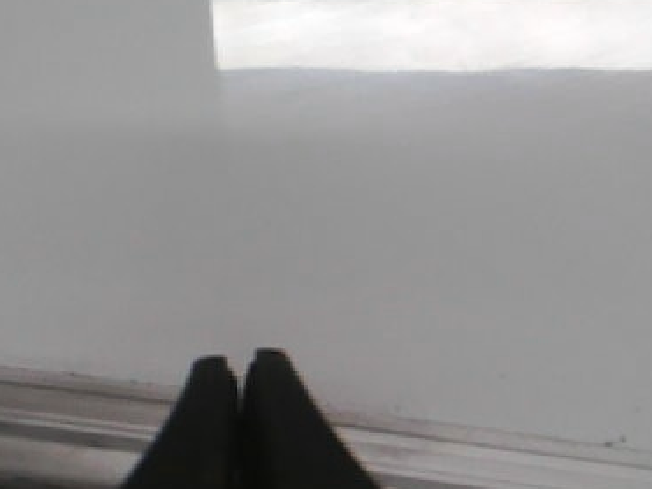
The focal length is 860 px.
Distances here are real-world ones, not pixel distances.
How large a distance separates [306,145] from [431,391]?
52 mm

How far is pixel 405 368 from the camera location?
0.546ft

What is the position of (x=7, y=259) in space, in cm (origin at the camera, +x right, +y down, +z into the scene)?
(-6.3, 0.3, 16.6)

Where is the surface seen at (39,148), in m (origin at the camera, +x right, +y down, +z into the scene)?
(-0.057, -0.019, 0.168)

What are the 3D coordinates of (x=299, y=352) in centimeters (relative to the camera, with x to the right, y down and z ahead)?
(-0.5, 2.1, 16.7)

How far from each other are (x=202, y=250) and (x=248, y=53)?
0.042 m

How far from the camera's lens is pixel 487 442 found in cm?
16.1

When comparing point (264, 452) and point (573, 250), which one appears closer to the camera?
point (264, 452)

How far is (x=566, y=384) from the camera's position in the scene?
167 millimetres

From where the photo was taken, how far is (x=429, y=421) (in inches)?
6.41

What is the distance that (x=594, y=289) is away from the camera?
6.66 inches

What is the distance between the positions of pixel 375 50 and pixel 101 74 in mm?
56

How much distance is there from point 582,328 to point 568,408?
0.051 feet

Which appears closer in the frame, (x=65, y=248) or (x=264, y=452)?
(x=264, y=452)

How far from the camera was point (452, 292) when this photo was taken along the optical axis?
17.0 cm

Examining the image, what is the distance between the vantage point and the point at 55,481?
0.155m

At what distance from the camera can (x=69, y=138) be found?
0.552 ft

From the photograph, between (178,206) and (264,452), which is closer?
(264,452)

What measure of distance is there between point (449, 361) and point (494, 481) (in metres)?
0.023

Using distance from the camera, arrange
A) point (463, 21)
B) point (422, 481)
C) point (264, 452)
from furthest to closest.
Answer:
point (463, 21) > point (422, 481) > point (264, 452)

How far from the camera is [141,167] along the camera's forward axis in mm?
168

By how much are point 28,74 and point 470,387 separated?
0.107 m

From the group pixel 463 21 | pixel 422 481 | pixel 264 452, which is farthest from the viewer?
pixel 463 21
